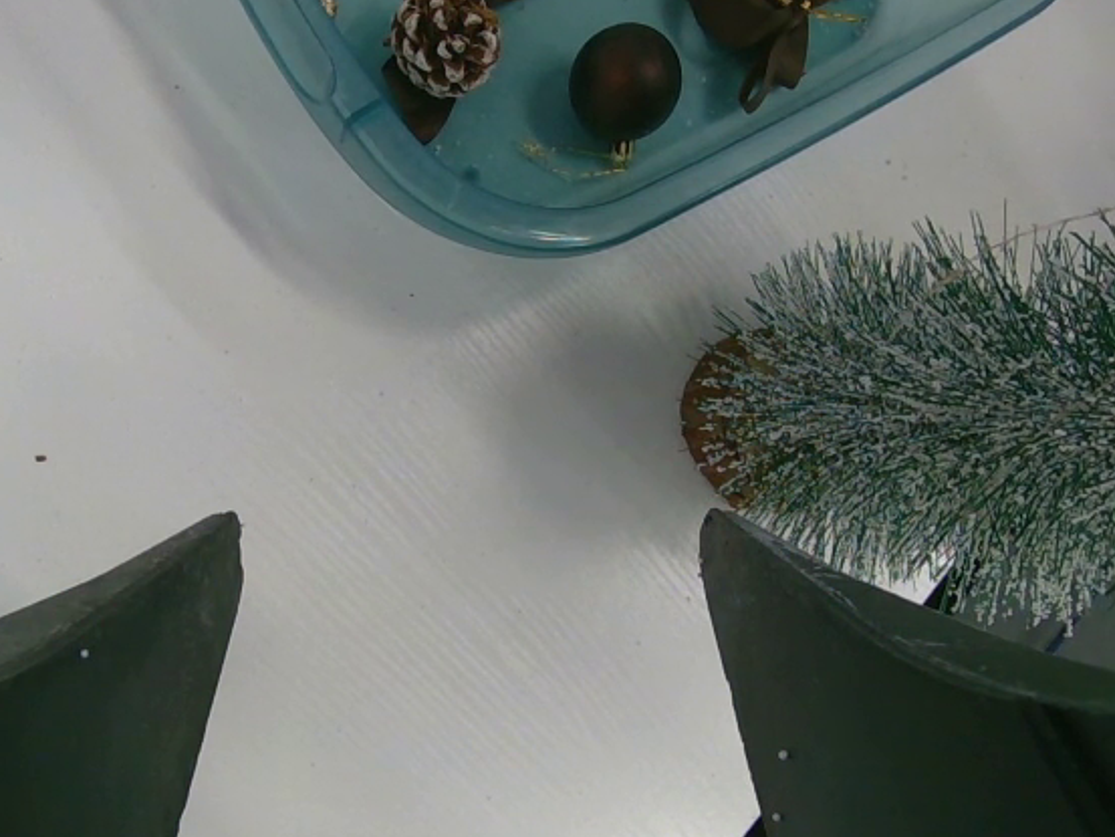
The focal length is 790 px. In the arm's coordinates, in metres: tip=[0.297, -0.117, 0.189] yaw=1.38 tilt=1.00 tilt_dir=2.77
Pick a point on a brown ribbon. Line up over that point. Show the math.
Brown ribbon: pixel (742, 17)
Spot straight below the gripper: (362, 519)
Error right in the picture ≈ 0.170 m
Error up in the picture ≈ 0.227 m
Picture right, in the arm's axes = (cos(yaw), sin(yaw)) = (cos(1.38), sin(1.38)) = (0.190, 0.982)
Picture up, in the arm's axes = (-sin(yaw), cos(yaw)) = (-0.982, 0.190)
Move = error right × picture right + error up × picture up = 0.170 × (0.190, 0.982) + 0.227 × (-0.982, 0.190) = (-0.191, 0.210) m
New position = tip + move = (0.297, -0.117) + (-0.191, 0.210) = (0.106, 0.093) m
Length of the move = √((-0.191)² + 0.210²) = 0.284 m
Lined up before moving (within 0.02 m)? 0.284 ≥ 0.02, so no
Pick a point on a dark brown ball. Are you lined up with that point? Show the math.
Dark brown ball: pixel (626, 75)
Spot straight below the gripper: (362, 519)
Error right in the picture ≈ 0.102 m
Error up in the picture ≈ 0.180 m
Picture right, in the arm's axes = (cos(yaw), sin(yaw)) = (cos(1.38), sin(1.38)) = (0.190, 0.982)
Picture up, in the arm's axes = (-sin(yaw), cos(yaw)) = (-0.982, 0.190)
Move = error right × picture right + error up × picture up = 0.102 × (0.190, 0.982) + 0.180 × (-0.982, 0.190) = (-0.157, 0.134) m
New position = tip + move = (0.297, -0.117) + (-0.157, 0.134) = (0.140, 0.017) m
Length of the move = √((-0.157)² + 0.134²) = 0.206 m
Lined up (within 0.02 m)? 0.206 ≥ 0.02, so no
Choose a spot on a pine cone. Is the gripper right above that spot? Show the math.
Pine cone: pixel (442, 41)
Spot straight below the gripper: (362, 519)
Error right in the picture ≈ 0.026 m
Error up in the picture ≈ 0.184 m
Picture right, in the arm's axes = (cos(yaw), sin(yaw)) = (cos(1.38), sin(1.38)) = (0.190, 0.982)
Picture up, in the arm's axes = (-sin(yaw), cos(yaw)) = (-0.982, 0.190)
Move = error right × picture right + error up × picture up = 0.026 × (0.190, 0.982) + 0.184 × (-0.982, 0.190) = (-0.176, 0.060) m
New position = tip + move = (0.297, -0.117) + (-0.176, 0.060) = (0.121, -0.057) m
Length of the move = √((-0.176)² + 0.060²) = 0.186 m
Lined up (within 0.02 m)? 0.186 ≥ 0.02, so no
